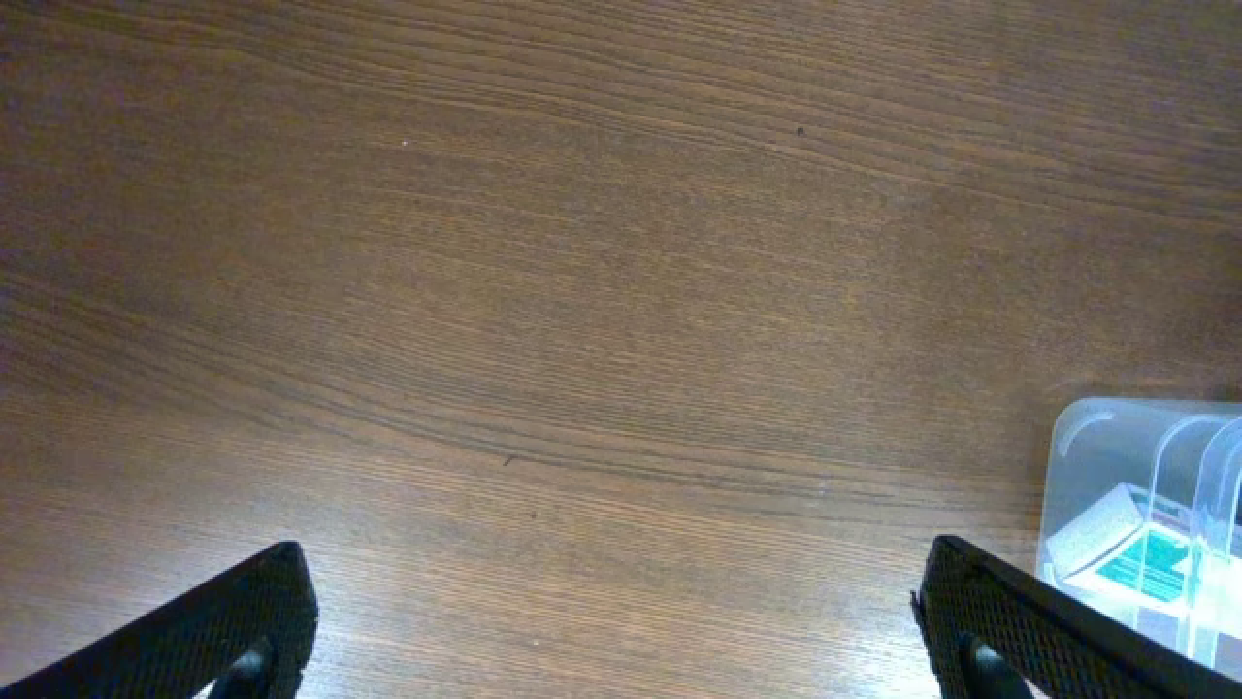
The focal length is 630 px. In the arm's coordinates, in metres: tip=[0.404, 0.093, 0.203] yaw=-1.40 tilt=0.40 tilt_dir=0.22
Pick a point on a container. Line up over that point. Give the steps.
Container: at (1140, 532)
Where the gripper would land: (632, 394)
Offset right in the picture ≈ 0.223 m
Offset up in the picture ≈ -0.055 m
Picture right, in the arm's axes = (cos(yaw), sin(yaw)) = (cos(-1.40), sin(-1.40)) = (0.170, -0.985)
Picture up, in the arm's axes = (-sin(yaw), cos(yaw)) = (0.985, 0.170)
Move = offset right × picture right + offset up × picture up = 0.223 × (0.170, -0.985) + (-0.055) × (0.985, 0.170) = (-0.016, -0.229) m
Target = tip + move = (0.404, 0.093) + (-0.016, -0.229) = (0.388, -0.136) m
Length of the move = √((-0.016)² + (-0.229)²) = 0.230 m
Lined up before moving (within 0.02 m)? 0.230 ≥ 0.02, so no
